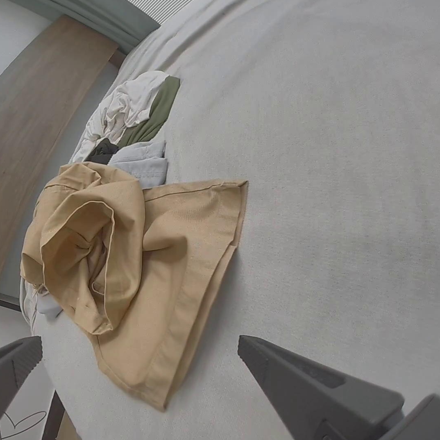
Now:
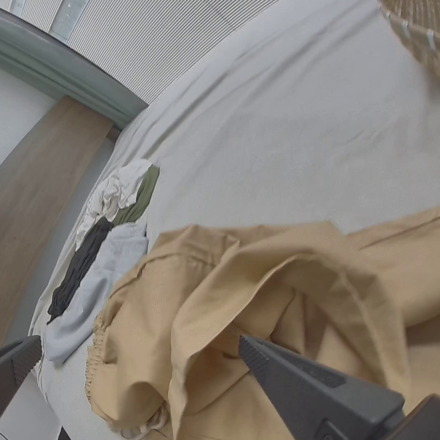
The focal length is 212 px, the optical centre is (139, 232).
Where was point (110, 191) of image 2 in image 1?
[115, 107]
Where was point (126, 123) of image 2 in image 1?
[133, 45]
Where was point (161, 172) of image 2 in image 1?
[183, 83]
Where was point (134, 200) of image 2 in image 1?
[146, 116]
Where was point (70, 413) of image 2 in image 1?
[64, 379]
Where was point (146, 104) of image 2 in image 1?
[158, 24]
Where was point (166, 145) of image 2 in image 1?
[189, 54]
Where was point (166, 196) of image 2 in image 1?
[192, 107]
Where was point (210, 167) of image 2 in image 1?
[260, 69]
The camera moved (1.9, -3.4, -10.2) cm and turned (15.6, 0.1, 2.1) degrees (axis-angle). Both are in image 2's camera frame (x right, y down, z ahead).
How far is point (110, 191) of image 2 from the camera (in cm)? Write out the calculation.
In image 1: (115, 107)
Lens distortion: too large to triangulate
Estimated depth ≈ 58.5 cm
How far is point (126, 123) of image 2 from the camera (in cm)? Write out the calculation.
In image 1: (133, 45)
Lens distortion: too large to triangulate
Estimated depth ≈ 132.3 cm
